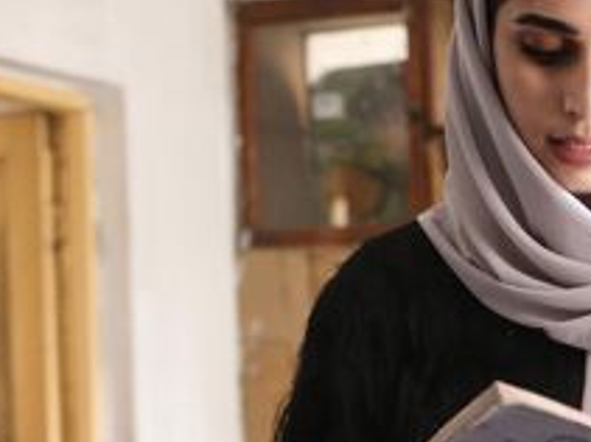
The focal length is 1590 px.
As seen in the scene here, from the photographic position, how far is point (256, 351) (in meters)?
4.30

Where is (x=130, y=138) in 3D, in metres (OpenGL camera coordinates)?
(-0.39, 0.20, -3.87)

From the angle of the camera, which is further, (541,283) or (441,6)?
(441,6)

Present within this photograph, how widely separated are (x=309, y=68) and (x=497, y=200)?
10.5 feet

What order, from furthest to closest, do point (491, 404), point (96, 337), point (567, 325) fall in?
point (96, 337), point (567, 325), point (491, 404)

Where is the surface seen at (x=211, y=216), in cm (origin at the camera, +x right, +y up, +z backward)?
(-22, 1, -422)

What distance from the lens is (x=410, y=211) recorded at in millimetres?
4108

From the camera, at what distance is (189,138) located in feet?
13.5

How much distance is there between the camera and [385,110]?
4.17m

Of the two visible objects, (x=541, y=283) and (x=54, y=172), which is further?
(x=54, y=172)

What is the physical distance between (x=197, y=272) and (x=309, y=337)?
3.03 m

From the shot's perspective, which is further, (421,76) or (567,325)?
(421,76)

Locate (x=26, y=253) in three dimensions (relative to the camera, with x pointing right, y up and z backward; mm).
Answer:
(-631, -77, -3814)

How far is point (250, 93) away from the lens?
14.1 ft

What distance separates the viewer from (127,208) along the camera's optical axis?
3.86 metres

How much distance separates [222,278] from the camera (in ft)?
14.0

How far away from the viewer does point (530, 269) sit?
1110 millimetres

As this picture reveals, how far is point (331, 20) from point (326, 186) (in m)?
0.44

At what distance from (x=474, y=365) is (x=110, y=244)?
283cm

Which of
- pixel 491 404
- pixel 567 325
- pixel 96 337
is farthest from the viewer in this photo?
pixel 96 337

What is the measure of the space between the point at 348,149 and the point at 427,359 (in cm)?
314

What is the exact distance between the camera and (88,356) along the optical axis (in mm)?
3824

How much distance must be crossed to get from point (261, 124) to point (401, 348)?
10.6 feet
